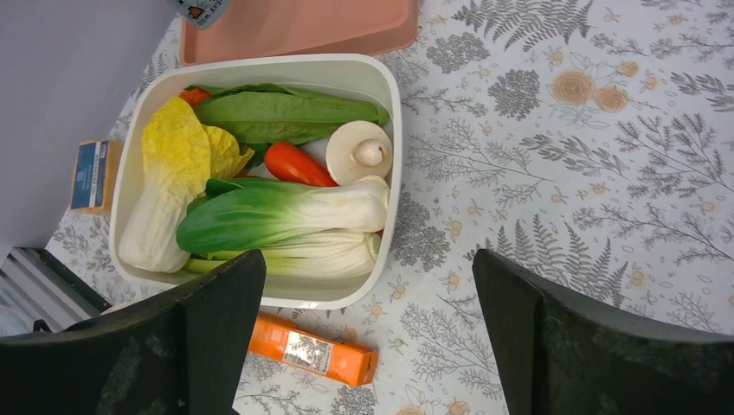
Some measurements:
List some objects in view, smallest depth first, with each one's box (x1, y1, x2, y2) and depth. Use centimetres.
- white mushroom: [325, 121, 393, 185], 39.3 cm
- green bok choy: [177, 176, 390, 254], 39.8 cm
- green bok choy: [185, 230, 381, 279], 40.9 cm
- orange box: [248, 312, 378, 386], 42.4 cm
- white plastic bin: [110, 54, 402, 310], 42.9 cm
- red pepper: [264, 142, 338, 187], 44.8 cm
- green leafy vegetable: [193, 84, 389, 145], 44.9 cm
- red pepper: [178, 87, 212, 107], 47.5 cm
- pink plastic tray: [180, 0, 418, 66], 53.8 cm
- small cardboard box: [70, 140, 123, 214], 54.6 cm

